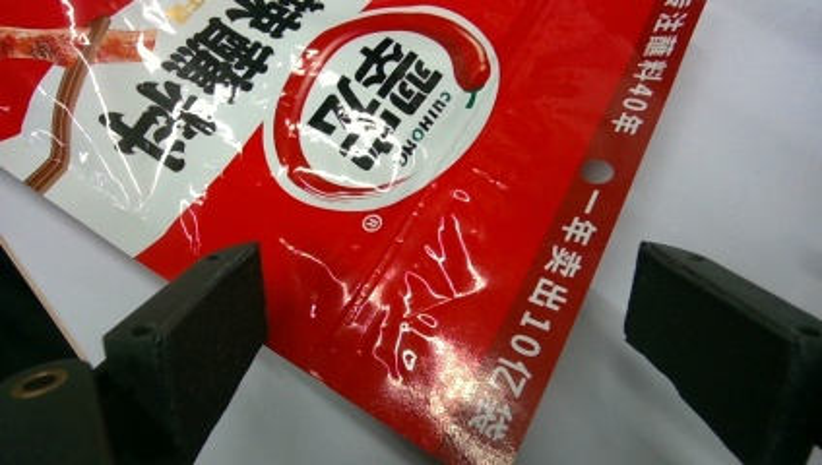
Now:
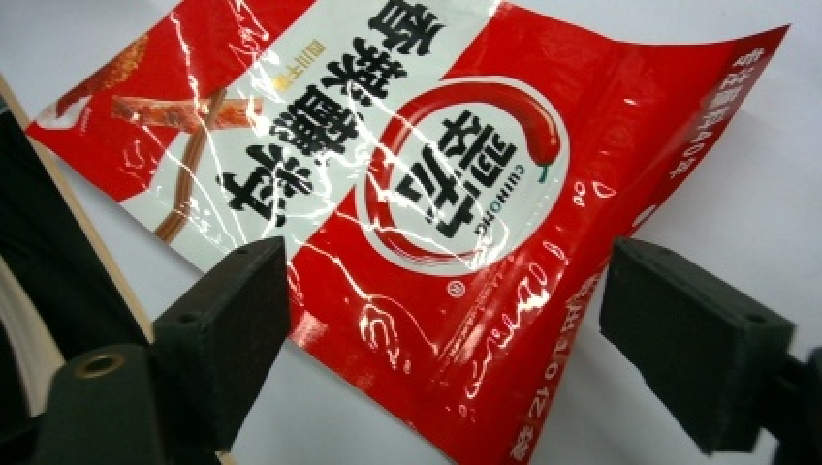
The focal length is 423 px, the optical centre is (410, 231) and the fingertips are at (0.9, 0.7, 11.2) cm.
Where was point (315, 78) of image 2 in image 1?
[218, 10]
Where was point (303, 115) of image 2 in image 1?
[205, 50]
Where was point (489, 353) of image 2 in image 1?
[409, 288]
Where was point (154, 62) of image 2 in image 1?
out of view
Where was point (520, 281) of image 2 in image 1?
[444, 209]
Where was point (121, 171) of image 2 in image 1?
out of view
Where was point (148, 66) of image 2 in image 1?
out of view
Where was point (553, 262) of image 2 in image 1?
[483, 188]
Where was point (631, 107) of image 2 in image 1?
[565, 32]
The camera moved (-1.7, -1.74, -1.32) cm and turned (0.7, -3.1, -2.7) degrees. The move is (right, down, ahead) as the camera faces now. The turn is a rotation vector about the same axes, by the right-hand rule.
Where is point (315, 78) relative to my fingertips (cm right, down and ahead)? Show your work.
In image 1: (218, 10)
Lens distortion: small
Corrected for the turn = (218, 10) rotated by (-0.7, 3.1, 2.7) degrees = (256, 13)
Parallax in y = 13 - 78 = -65 px
Pixels from centre = 13 - 231 = -218 px
Depth = (focal length · move down - pixels from centre · move ahead) / parallax = (423 · (-1.74) - (-218) · (-1.32)) / (-65) = (-736.02 - 287.76) / (-65) = -1023.78 / (-65) = 15.8 cm
Right of the camera = (x - centre x) · depth / focal length = (315 - 410) · 15.8 / 423 = -3.5 cm
Down from the camera = (y - centre y) · depth / focal length = (78 - 231) · 15.8 / 423 = -5.7 cm
Offset = (right, down, depth) - fingertips = (-3.5, -5.7, 15.8) - (0.9, 0.7, 11.2) = (-4.4, -6.4, 4.6) cm
If I closed now, would that point be between the fingertips? no
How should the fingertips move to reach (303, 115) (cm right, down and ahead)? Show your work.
In image 1: (205, 50)
Lens distortion: small
Corrected for the turn = (205, 50) rotated by (-0.7, 3.1, 2.7) degrees = (242, 52)
Parallax in y = 52 - 115 = -63 px
Pixels from centre = 52 - 231 = -179 px
Depth = (focal length · move down - pixels from centre · move ahead) / parallax = (423 · (-1.74) - (-179) · (-1.32)) / (-63) = (-736.02 - 236.28) / (-63) = -972.3 / (-63) = 15.4 cm
Right of the camera = (x - centre x) · depth / focal length = (303 - 410) · 15.4 / 423 = -3.9 cm
Down from the camera = (y - centre y) · depth / focal length = (115 - 231) · 15.4 / 423 = -4.2 cm
Offset = (right, down, depth) - fingertips = (-3.9, -4.2, 15.4) - (0.9, 0.7, 11.2) = (-4.8, -4.9, 4.2) cm
If I closed now, would that point be between the fingertips? no
